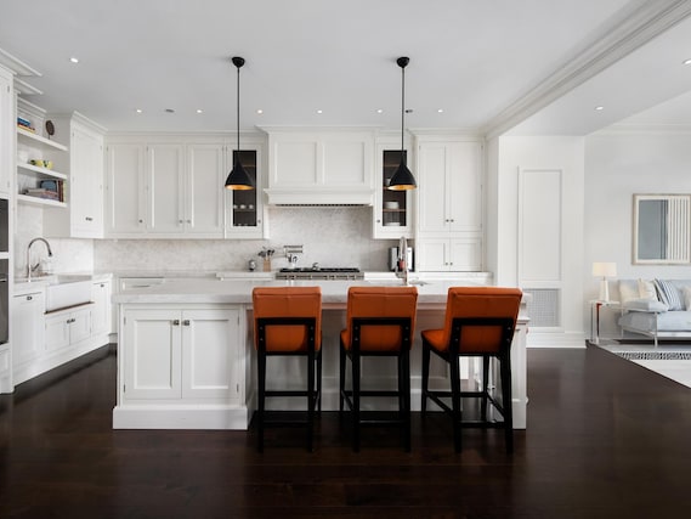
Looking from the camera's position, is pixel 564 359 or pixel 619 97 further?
pixel 564 359

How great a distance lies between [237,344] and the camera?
2.48 meters

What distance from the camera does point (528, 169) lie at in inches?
183

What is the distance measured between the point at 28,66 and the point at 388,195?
3.79 metres

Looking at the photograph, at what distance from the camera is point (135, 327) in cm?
246

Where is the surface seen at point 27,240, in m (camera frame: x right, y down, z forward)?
(-3.50, -0.21, 4.00)

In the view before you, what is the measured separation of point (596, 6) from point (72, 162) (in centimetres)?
515

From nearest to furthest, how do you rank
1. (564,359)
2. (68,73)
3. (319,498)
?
(319,498) < (68,73) < (564,359)

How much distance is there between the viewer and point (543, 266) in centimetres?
466

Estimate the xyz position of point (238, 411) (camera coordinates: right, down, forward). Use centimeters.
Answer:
(-73, 103, 249)

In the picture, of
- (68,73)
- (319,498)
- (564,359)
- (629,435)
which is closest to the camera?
(319,498)

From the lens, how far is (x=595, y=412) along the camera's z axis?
2.82 meters

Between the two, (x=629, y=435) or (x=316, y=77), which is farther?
(x=316, y=77)

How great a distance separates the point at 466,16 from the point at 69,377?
454 cm

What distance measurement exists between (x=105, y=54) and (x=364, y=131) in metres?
2.80

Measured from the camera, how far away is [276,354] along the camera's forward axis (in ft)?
7.26

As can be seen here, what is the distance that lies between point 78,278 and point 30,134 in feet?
4.98

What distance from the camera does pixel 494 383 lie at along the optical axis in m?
2.76

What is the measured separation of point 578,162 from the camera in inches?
183

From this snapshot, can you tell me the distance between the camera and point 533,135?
459cm

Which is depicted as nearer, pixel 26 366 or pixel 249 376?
pixel 249 376

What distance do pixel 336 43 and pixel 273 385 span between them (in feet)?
8.53

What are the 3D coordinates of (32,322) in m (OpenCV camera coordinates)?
(-2.93, 0.59, 3.41)
